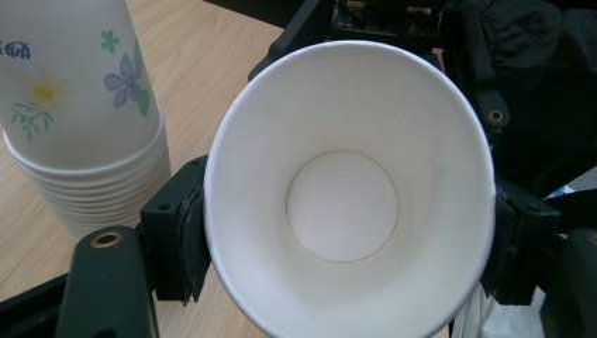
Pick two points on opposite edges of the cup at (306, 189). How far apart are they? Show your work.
Actual size ≈ 7.3 cm
Opposite edges: (204, 189), (493, 189)
Size in pixels = 493 - 204 = 289 px
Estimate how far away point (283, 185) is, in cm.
11.9
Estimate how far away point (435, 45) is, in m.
0.143
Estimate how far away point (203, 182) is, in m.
0.084
